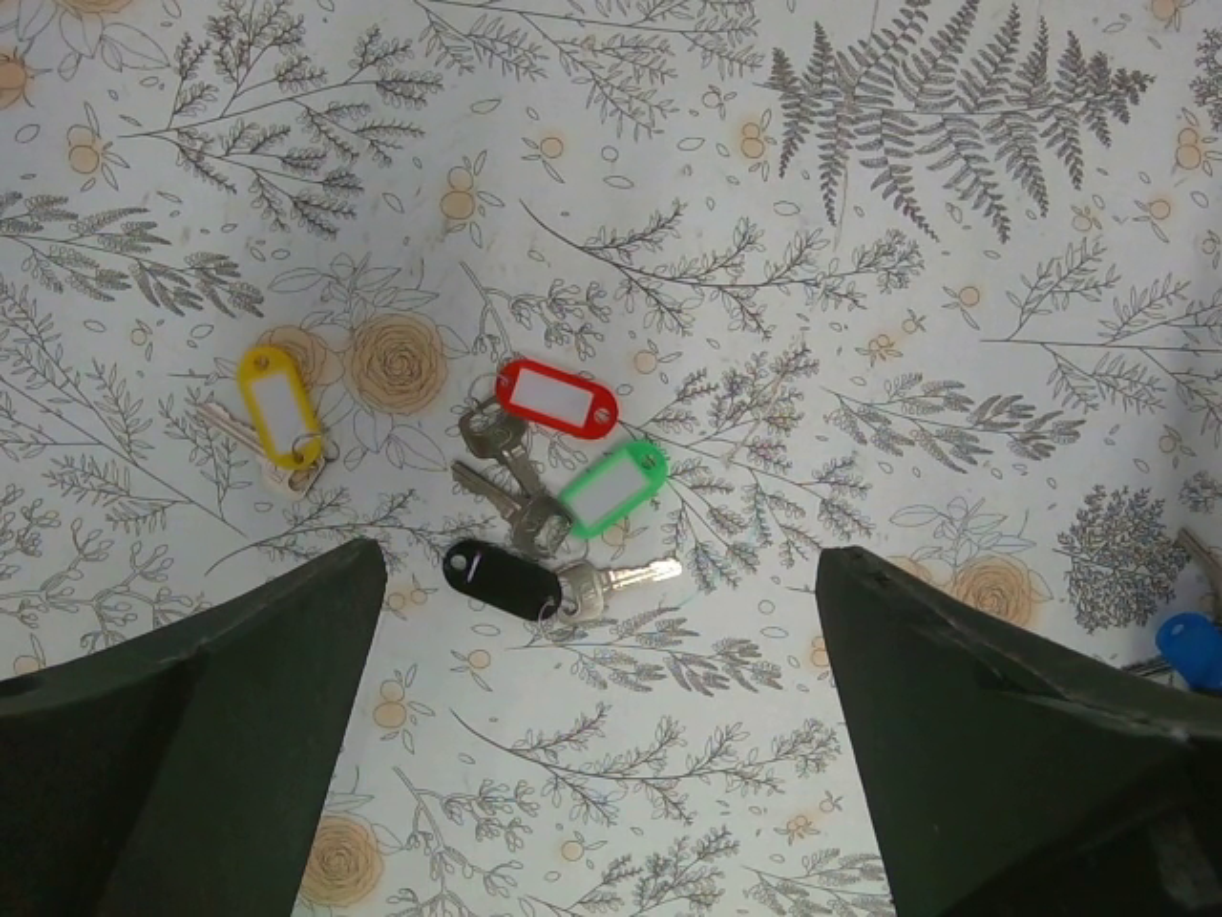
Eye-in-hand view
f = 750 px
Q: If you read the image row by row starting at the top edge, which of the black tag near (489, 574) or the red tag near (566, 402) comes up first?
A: The red tag.
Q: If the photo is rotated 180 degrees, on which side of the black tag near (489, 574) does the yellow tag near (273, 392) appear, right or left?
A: Right.
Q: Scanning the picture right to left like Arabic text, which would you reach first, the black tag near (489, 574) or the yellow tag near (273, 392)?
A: The black tag.
